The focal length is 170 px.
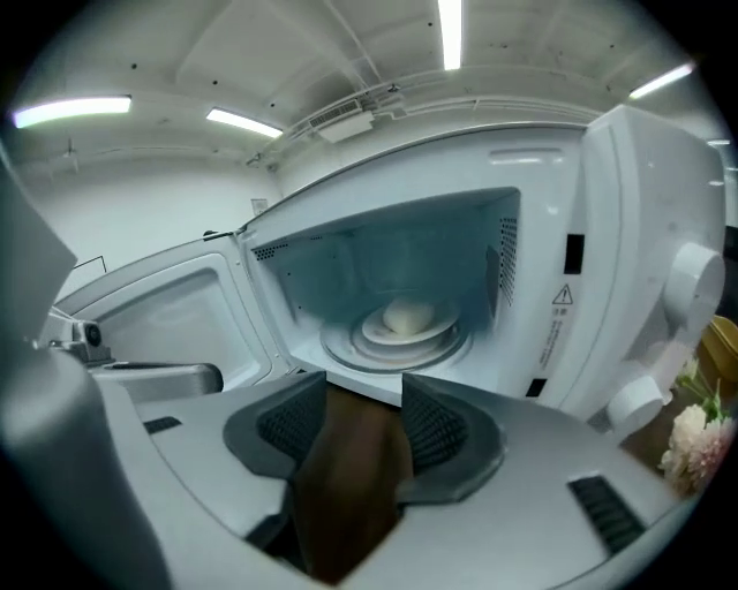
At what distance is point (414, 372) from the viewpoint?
0.640 feet

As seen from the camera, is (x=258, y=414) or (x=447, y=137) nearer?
(x=258, y=414)

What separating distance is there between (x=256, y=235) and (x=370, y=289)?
0.311 meters

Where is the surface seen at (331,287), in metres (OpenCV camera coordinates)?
(-0.082, -0.010, 0.381)

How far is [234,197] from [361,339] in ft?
13.866

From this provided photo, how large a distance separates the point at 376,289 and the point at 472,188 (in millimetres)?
379

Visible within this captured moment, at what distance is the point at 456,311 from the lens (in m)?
0.260

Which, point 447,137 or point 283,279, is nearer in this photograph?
point 447,137

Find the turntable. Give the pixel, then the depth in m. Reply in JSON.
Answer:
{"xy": [344, 343], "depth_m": 0.273}

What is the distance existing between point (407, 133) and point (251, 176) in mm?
3331

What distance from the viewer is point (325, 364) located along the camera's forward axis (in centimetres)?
23.7

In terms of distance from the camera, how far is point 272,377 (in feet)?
0.810

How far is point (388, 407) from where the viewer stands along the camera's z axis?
0.199 m

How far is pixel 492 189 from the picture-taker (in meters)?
0.074

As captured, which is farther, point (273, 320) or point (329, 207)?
point (273, 320)

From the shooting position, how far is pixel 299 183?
3532mm

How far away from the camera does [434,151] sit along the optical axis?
7.9cm

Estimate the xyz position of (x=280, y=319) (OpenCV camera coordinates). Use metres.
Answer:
(-0.138, 0.044, 0.256)
